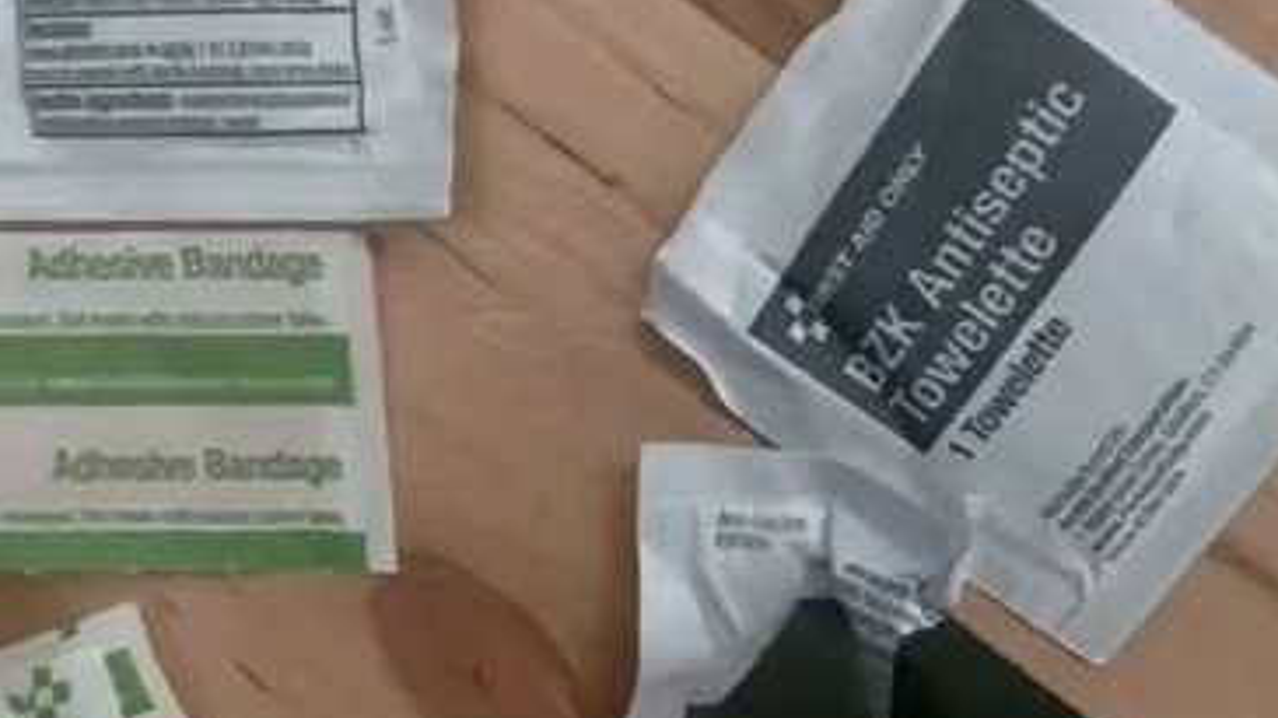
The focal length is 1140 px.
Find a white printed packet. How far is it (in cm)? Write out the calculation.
Position in the image: (1, 401)
Opposite edges: (14, 236), (14, 569)
Apparent size = 569 - 236 = 333 px
Actual size ≈ 2.6 cm
Depth = focal length × actual size / apparent size = 1140 × 2.6 / 333 = 8.9 cm
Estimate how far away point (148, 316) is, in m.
0.09
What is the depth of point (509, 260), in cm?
8.4
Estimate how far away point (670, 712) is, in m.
0.09
